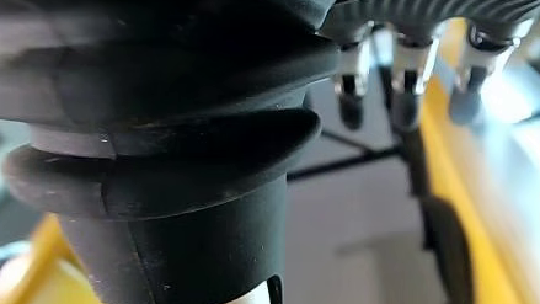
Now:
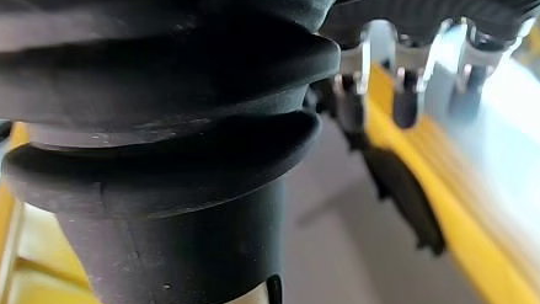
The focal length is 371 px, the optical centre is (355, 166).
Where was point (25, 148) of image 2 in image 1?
on the gripper
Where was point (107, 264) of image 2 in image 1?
on the gripper
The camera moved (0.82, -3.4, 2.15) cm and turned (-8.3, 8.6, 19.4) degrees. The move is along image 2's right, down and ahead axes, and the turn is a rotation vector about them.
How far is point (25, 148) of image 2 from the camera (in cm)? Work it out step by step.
Same point in image 1: it moves with the camera, so can't triangulate
Depth: about 5.8 cm
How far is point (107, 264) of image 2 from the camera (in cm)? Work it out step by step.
Same point in image 1: it moves with the camera, so can't triangulate
Depth: about 6.7 cm
